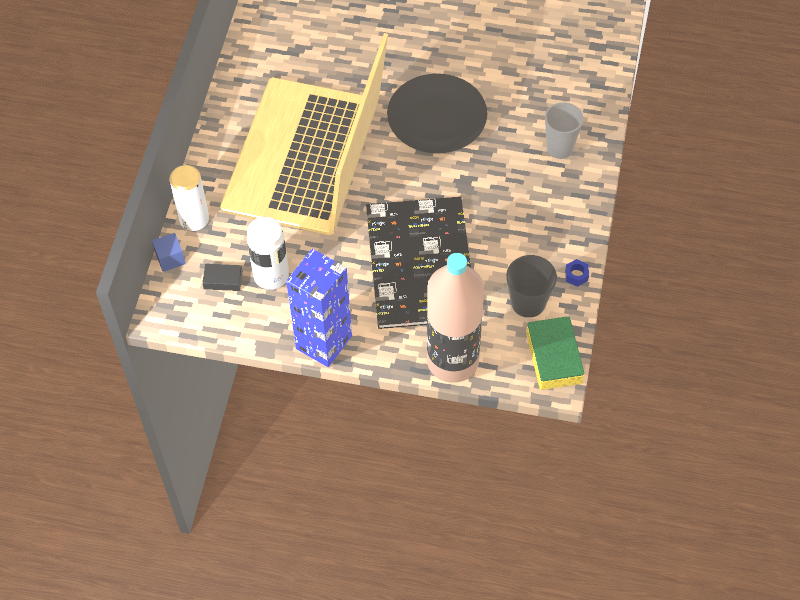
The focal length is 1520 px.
With the cube seen at (168, 252) set to zero depth, the spot at (635, 122) sits at 1.26 metres.
With the book seen at (411, 254) set to zero depth, the spot at (83, 242) sits at 1.06 metres.
The book seen at (411, 254) lies at a distance from the spot at (635, 122) of about 1.41 metres.
The depth of the box seen at (320, 307) is 2.39 metres.
From the viewpoint of this photo, the sponge seen at (555, 353) is 2.53 metres away.
The actual distance between the box seen at (320, 307) and the sponge seen at (555, 353) is close to 0.41 metres.
The distance from the camera to the spot at (373, 532) is 3.33 metres.
